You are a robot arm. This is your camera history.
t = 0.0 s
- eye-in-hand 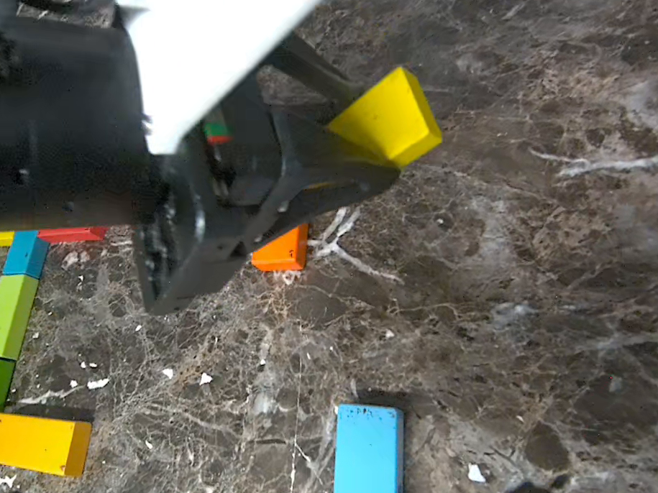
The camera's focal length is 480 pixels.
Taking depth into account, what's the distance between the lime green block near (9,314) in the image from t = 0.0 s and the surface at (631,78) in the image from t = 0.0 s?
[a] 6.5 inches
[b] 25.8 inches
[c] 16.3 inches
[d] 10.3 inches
[c] 16.3 inches

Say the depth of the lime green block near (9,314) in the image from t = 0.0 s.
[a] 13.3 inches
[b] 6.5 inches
[a] 13.3 inches

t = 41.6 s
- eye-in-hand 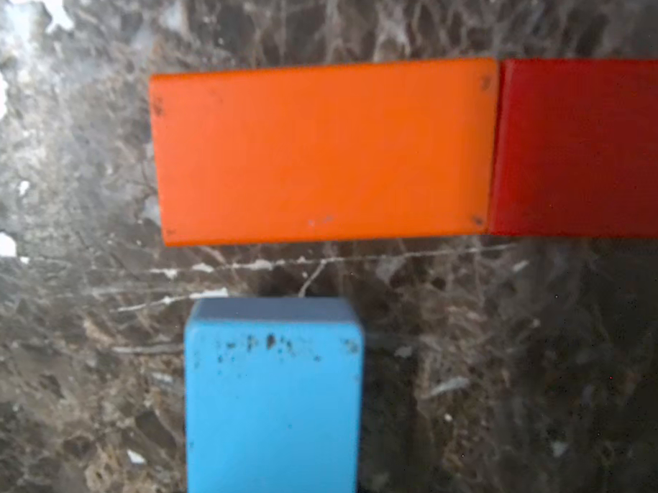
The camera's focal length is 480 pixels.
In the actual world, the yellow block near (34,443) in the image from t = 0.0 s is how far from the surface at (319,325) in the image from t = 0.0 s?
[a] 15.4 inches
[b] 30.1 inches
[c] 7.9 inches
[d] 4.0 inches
[c] 7.9 inches

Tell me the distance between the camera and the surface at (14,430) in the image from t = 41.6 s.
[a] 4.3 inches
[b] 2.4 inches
[a] 4.3 inches

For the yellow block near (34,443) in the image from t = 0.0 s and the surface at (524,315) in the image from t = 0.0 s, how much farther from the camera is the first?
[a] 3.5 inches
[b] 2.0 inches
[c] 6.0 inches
[b] 2.0 inches

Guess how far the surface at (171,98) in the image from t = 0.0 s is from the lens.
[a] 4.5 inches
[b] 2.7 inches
[a] 4.5 inches

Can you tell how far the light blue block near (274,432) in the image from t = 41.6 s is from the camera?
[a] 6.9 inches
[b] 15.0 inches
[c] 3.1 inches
[c] 3.1 inches

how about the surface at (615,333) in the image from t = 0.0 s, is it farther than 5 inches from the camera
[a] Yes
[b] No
[a] Yes

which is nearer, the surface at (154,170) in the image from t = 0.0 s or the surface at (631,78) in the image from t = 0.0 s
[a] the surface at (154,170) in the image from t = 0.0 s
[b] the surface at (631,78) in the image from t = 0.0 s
[a] the surface at (154,170) in the image from t = 0.0 s

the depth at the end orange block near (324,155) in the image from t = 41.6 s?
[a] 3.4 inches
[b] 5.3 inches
[a] 3.4 inches

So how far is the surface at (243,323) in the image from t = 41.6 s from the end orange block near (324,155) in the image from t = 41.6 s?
1.2 inches

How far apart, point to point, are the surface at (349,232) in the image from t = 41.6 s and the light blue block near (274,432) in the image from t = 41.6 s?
1.4 inches

